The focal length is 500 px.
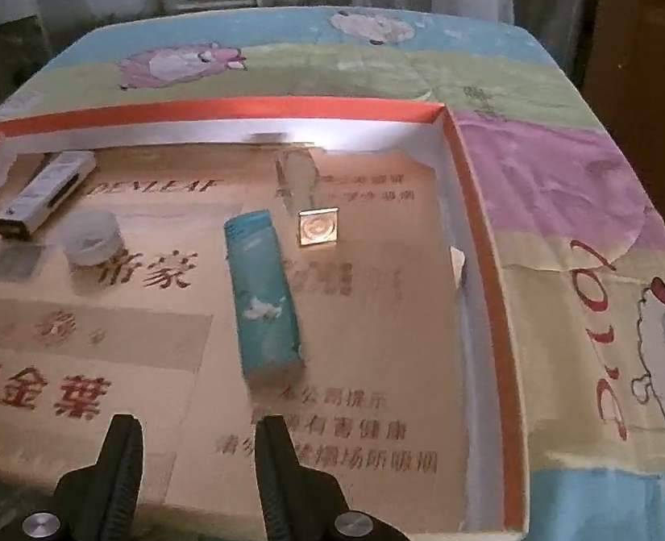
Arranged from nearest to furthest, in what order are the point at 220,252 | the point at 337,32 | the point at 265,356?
the point at 265,356
the point at 220,252
the point at 337,32

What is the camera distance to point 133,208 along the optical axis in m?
0.25

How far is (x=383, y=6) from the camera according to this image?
1182 millimetres

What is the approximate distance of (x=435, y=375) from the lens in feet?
0.61

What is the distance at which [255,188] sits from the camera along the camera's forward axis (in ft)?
0.87

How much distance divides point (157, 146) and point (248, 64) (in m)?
0.15

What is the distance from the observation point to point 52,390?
0.17 metres

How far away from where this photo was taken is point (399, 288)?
8.48 inches

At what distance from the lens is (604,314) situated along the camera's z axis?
21.6 centimetres

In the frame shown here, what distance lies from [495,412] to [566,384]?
0.05 metres

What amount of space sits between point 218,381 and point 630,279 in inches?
8.52

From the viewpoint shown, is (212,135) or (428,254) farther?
(212,135)

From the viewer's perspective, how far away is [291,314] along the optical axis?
7.49 inches

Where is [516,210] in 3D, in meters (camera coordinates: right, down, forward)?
(0.104, -0.034, 0.265)

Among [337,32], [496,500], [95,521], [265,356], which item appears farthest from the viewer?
[337,32]

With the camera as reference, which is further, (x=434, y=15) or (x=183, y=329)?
(x=434, y=15)

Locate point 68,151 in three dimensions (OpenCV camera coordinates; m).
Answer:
(-0.165, -0.080, 0.282)

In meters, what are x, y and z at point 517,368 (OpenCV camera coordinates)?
(0.062, 0.030, 0.154)

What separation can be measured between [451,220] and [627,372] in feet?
0.37

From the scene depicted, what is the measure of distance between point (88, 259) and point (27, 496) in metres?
0.12

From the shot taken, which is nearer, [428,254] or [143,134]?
[428,254]

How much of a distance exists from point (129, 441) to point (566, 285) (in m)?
0.21

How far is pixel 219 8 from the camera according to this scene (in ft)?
5.06
